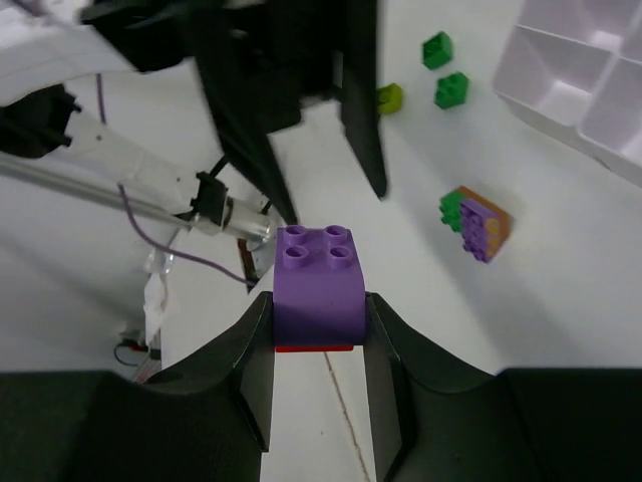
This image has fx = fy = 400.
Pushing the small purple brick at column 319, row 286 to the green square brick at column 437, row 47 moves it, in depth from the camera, farther
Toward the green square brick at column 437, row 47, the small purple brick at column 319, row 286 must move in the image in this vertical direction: up.
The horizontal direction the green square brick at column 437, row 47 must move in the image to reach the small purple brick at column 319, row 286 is left.
